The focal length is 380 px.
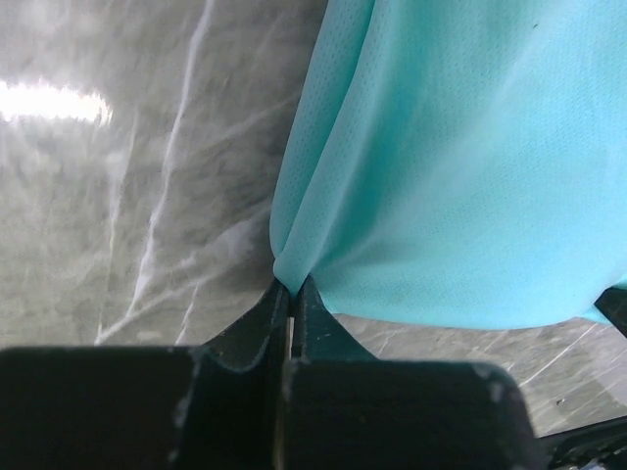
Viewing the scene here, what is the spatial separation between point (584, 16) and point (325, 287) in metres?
0.121

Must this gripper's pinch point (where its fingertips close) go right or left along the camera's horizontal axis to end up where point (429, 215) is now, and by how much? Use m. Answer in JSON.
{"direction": "right", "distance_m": 0.049}

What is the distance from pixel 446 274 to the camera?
0.161 m

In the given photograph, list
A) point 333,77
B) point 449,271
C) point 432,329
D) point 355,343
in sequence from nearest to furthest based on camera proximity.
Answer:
point 355,343 → point 333,77 → point 449,271 → point 432,329

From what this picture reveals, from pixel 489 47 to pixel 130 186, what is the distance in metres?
0.112

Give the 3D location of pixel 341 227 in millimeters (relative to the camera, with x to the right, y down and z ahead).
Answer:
(10, -3, 136)

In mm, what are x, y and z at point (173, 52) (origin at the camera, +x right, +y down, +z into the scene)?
(-34, -46, 95)

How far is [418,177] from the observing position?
0.130 m

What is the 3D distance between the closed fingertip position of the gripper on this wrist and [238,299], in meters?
0.025

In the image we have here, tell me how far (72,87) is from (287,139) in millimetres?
57

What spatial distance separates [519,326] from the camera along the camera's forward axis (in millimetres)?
198

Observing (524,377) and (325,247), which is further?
(524,377)

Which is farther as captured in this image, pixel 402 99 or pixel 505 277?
pixel 505 277

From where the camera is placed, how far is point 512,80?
0.389 feet

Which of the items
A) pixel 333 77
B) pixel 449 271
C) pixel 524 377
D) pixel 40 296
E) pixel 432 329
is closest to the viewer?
pixel 333 77

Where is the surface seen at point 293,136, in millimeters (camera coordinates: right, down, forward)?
(-6, -30, 114)

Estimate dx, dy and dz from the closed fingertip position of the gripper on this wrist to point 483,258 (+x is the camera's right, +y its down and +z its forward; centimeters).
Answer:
(7.8, -0.9, 1.2)

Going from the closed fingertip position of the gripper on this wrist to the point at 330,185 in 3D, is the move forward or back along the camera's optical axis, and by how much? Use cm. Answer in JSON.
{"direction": "back", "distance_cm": 3.2}

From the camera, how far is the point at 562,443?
15.82 inches

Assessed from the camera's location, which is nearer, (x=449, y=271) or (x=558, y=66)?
(x=558, y=66)

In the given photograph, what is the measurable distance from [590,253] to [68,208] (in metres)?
0.216

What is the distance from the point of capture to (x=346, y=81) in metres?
0.106

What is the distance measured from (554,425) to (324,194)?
392mm

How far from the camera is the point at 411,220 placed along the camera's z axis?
140mm

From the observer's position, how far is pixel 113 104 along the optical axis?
0.322ft

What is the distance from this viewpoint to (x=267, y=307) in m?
0.105
